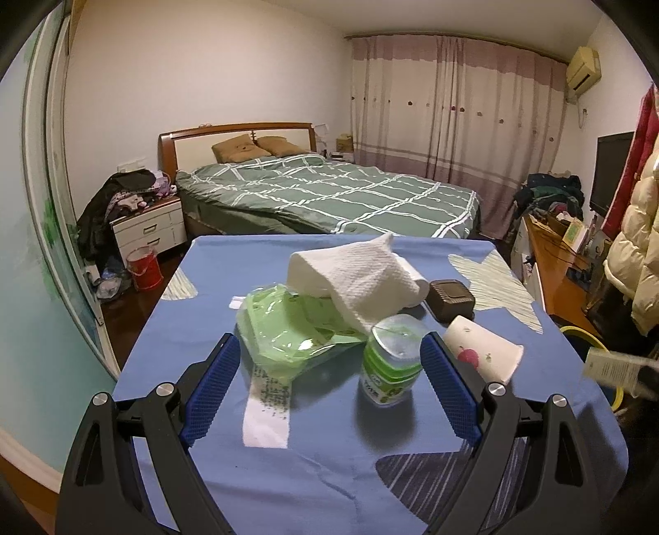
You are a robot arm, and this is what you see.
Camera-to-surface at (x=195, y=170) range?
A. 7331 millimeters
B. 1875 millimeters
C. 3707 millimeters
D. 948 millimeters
B.
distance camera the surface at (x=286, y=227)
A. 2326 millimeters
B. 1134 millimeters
B.
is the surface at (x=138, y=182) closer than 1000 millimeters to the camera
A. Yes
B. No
B.
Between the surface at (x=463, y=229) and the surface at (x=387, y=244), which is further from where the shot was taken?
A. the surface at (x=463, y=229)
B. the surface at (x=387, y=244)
A.
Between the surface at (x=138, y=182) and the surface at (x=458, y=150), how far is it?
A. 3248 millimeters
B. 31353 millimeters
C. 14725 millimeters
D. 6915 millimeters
A.
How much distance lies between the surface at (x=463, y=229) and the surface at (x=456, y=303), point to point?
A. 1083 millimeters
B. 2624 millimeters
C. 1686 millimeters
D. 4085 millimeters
A.
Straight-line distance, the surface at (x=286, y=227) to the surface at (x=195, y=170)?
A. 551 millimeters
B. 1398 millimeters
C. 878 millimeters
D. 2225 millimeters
B.
